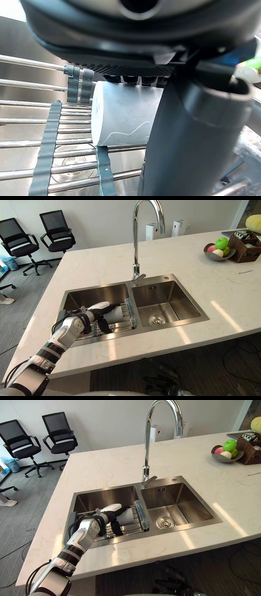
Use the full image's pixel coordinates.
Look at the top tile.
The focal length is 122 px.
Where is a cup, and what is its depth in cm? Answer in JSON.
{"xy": [123, 118], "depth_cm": 8.9}
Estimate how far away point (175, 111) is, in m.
0.056
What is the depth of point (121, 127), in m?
0.090
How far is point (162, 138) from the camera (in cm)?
6.3
